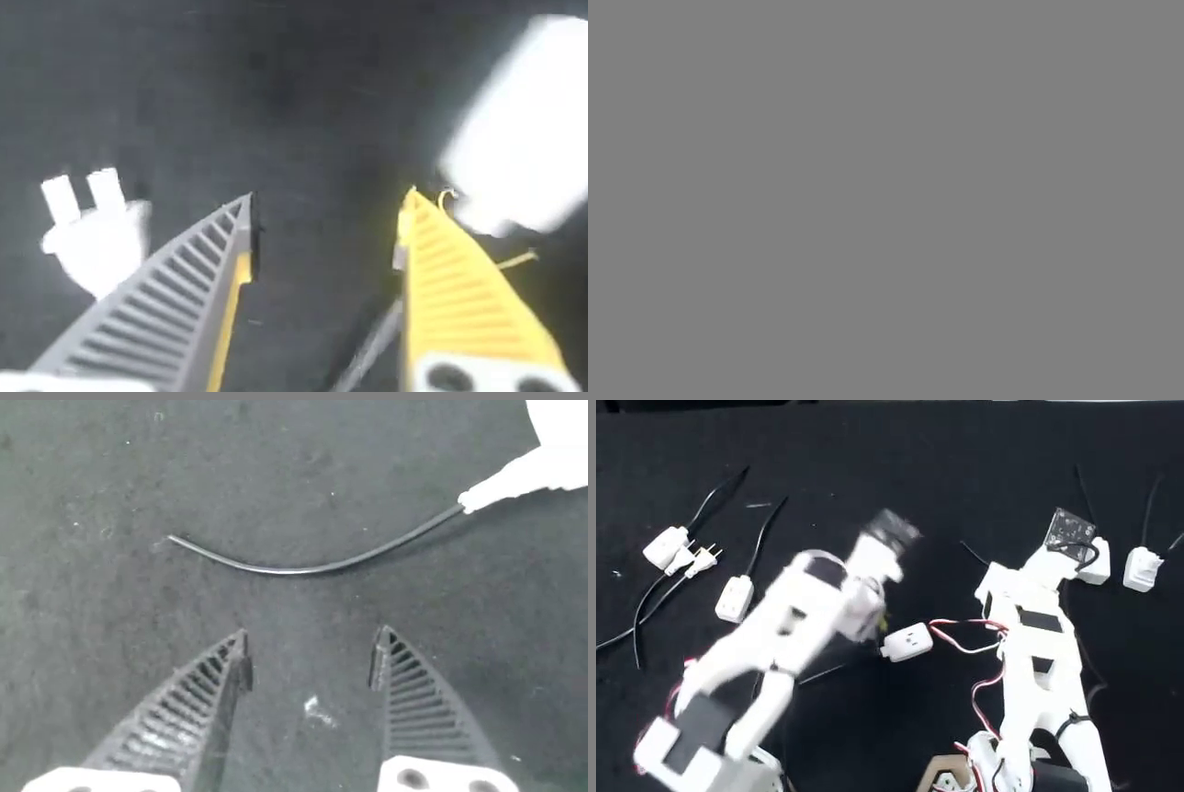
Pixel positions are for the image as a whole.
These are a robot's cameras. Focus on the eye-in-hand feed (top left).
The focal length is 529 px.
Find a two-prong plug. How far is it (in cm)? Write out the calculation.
Location: (96, 233)
Endpoints: (57, 259), (122, 192)
Apparent span = √((122 - 57)² + (259 - 192)²) = 93 px
Physical span ≈ 3.0 cm
Distance = focal length × physical span / apparent span = 529 × 3.0 / 93 = 17.1 cm
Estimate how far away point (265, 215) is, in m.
0.159
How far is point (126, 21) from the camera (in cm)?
14.8
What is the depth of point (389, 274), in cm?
16.1
